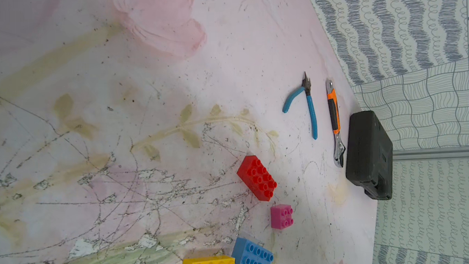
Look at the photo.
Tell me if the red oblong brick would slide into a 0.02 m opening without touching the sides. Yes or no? No
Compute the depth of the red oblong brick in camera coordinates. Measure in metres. 0.327 m
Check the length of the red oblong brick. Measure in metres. 0.068 m
